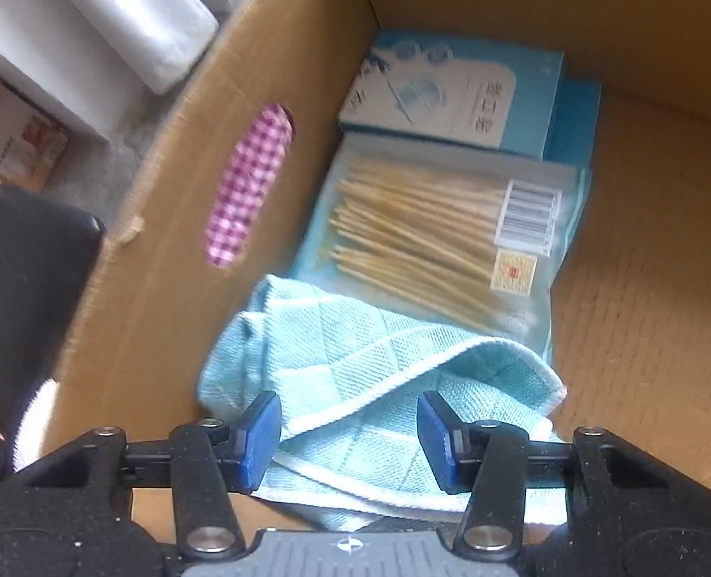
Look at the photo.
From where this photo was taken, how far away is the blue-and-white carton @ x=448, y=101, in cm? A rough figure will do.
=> 22 cm.
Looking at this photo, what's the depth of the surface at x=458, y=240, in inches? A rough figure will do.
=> 8 in.
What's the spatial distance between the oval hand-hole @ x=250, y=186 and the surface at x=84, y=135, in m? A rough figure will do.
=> 1.17 m.
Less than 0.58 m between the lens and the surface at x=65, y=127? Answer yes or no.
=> No.
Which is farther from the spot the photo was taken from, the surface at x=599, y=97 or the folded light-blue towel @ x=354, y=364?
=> The surface at x=599, y=97.
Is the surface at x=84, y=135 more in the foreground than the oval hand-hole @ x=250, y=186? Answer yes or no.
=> No.
